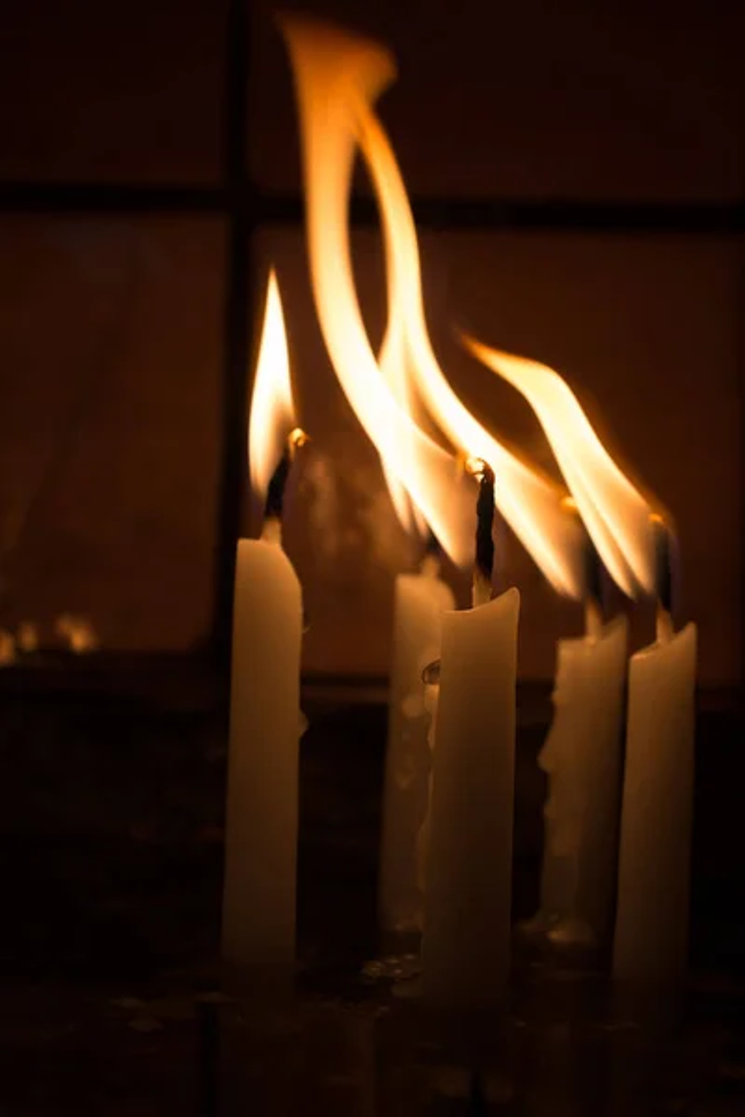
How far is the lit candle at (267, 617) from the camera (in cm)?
92.4
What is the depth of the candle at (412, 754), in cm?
96.4
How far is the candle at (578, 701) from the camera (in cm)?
97.0
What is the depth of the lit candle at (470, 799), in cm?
87.0
